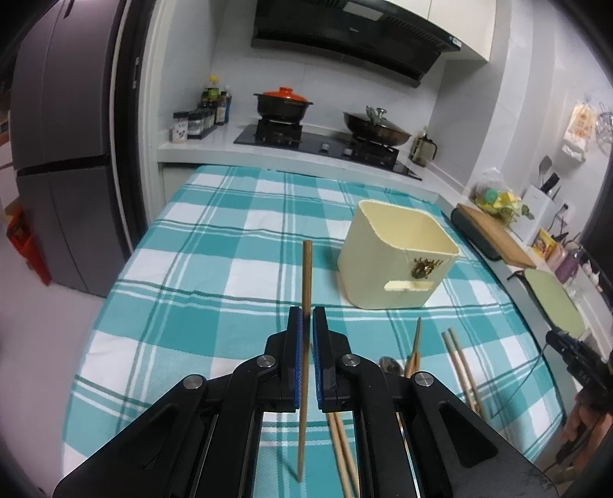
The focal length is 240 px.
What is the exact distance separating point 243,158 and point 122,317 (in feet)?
1.89

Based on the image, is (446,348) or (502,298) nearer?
(446,348)

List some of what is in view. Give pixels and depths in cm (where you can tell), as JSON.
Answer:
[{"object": "cream utensil holder", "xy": [399, 257], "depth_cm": 28.7}, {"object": "dark wooden chopstick", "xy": [307, 276]}, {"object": "fridge", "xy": [65, 153]}, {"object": "checked tablecloth", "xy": [215, 238], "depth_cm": 41.2}]

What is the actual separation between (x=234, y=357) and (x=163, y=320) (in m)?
0.11

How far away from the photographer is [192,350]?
0.797 feet

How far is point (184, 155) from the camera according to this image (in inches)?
24.98

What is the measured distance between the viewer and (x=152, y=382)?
195 mm

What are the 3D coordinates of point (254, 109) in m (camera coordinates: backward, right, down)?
(-1.046, -0.260, -0.747)

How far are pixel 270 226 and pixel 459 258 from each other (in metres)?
0.50

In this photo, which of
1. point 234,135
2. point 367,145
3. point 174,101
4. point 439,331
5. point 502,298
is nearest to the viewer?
point 439,331

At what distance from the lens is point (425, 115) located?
1.09 m

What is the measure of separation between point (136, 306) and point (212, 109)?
0.91m

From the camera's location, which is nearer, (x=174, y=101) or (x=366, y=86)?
(x=174, y=101)

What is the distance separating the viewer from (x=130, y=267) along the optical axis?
30.8 centimetres

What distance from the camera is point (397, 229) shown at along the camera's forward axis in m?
0.41

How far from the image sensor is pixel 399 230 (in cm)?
41.5

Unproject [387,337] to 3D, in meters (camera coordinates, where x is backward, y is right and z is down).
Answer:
(-0.317, 0.122, 0.123)

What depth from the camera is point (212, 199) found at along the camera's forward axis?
518 mm
